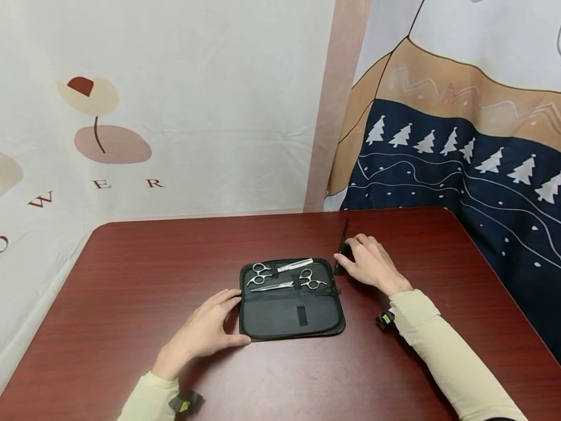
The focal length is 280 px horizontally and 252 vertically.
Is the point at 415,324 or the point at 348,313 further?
the point at 348,313

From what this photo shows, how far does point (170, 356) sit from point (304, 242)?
40.2cm

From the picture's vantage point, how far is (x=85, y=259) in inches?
26.94

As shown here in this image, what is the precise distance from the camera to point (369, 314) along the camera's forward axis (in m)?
0.575

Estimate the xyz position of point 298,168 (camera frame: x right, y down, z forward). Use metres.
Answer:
(0.043, -0.110, 0.647)

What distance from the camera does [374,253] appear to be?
56.3 cm

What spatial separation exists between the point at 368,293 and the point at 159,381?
1.408ft

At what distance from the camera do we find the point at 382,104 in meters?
0.558

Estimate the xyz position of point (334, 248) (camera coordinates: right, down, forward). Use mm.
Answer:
(138, 107, 694)

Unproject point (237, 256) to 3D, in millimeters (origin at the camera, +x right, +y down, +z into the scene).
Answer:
(-106, 126, 682)

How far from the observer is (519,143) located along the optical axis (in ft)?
1.808

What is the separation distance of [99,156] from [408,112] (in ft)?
2.165

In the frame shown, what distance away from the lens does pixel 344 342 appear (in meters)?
0.536

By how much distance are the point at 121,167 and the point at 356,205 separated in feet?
1.969

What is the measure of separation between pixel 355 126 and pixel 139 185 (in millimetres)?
522

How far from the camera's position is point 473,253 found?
67.0 cm

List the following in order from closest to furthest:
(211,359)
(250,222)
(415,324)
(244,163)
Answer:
(415,324)
(211,359)
(244,163)
(250,222)

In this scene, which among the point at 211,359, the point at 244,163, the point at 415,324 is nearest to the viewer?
the point at 415,324

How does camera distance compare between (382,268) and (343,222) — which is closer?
(382,268)

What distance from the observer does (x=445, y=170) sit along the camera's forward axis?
0.684 m

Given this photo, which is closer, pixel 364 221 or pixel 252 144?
pixel 252 144

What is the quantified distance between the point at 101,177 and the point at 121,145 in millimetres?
124

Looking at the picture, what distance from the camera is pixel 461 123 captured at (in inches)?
23.21
